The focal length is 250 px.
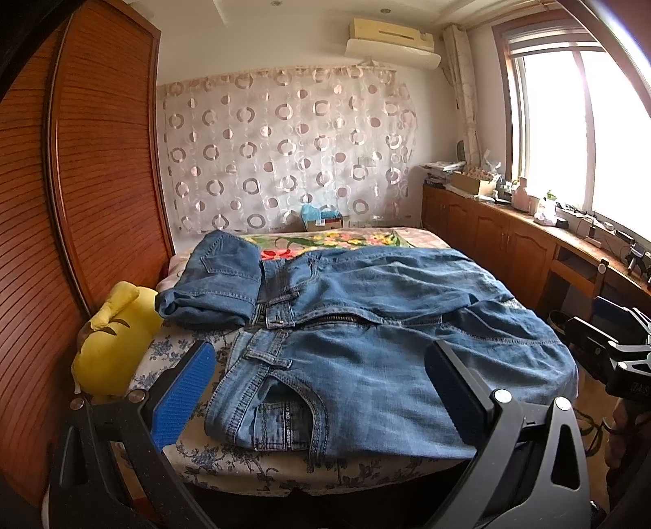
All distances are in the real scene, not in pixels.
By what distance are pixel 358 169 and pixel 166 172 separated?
171.3 cm

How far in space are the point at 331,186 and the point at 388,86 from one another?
42.88 inches

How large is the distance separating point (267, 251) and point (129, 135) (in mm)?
927

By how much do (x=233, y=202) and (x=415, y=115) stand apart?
1.824 metres

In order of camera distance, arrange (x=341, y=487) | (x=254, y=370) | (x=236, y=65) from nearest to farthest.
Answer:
(x=341, y=487)
(x=254, y=370)
(x=236, y=65)

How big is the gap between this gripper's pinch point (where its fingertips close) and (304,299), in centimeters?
27.2

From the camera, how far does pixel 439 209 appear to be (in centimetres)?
198.5

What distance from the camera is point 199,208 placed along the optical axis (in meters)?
2.001

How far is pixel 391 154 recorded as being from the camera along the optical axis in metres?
1.985

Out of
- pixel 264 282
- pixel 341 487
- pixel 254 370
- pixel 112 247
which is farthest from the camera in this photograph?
pixel 112 247

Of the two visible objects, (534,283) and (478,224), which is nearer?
(534,283)

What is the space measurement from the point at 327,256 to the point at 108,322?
57.0 centimetres

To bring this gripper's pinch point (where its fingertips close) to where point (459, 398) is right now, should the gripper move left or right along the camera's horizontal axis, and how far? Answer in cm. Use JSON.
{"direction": "right", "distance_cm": 5.0}

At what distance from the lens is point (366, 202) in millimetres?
2167

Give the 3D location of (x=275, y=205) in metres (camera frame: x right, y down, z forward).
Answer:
(-0.376, -0.593, 2.099)

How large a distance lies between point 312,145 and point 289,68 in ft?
2.450

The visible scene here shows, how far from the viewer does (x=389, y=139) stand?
6.300 ft

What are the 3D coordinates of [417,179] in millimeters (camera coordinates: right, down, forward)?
(915, -889, 2113)

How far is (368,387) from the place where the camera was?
249mm

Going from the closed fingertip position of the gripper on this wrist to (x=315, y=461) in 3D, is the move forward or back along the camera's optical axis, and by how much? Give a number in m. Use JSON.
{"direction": "forward", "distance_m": 0.052}

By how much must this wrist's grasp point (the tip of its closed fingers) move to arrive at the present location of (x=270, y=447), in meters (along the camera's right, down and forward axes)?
(-0.046, 0.128, 0.063)

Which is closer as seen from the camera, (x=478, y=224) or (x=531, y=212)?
(x=531, y=212)

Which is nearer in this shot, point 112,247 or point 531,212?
point 112,247

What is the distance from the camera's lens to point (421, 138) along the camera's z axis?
6.385 feet

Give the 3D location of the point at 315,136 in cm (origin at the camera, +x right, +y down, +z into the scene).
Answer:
(-2.8, -114.8, 187.8)

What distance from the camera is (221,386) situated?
23.5 centimetres

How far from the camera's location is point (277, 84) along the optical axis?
161.5 cm
